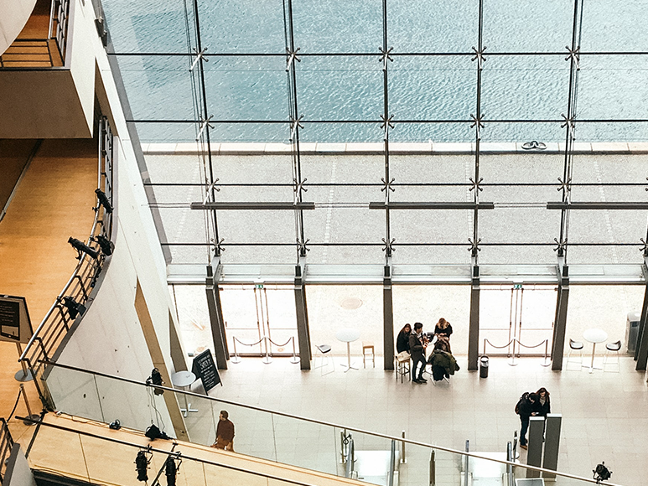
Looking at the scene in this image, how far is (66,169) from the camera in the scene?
16.1 m

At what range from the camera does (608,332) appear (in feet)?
62.4

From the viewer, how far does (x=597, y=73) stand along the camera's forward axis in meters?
16.7

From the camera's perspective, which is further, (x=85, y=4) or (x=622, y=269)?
(x=622, y=269)

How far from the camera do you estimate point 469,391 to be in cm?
1821

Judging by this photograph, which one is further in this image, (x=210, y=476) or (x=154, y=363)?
(x=154, y=363)

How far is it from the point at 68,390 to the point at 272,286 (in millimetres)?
8249

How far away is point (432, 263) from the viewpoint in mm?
18627

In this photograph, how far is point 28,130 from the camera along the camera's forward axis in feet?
44.4

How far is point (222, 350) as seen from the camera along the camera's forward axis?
63.2ft

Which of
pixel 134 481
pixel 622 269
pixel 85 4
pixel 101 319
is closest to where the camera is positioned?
pixel 134 481

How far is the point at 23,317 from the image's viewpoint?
10.2 metres

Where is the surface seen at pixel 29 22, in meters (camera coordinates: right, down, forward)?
(-4.85, -3.64, 14.46)

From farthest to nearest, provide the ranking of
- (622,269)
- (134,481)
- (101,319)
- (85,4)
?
(622,269)
(85,4)
(101,319)
(134,481)

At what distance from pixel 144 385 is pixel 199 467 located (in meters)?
1.48

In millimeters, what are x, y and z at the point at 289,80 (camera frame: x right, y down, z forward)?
(-671, -3167, 17110)

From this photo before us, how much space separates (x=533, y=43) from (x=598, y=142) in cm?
238

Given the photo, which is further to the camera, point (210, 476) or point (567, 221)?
point (567, 221)

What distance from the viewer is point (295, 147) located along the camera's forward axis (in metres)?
17.7

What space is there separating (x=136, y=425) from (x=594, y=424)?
9600mm

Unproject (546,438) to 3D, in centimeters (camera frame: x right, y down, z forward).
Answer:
(387, 340, 1516)

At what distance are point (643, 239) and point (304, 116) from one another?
293 inches

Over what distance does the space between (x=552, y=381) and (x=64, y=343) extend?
1088 centimetres
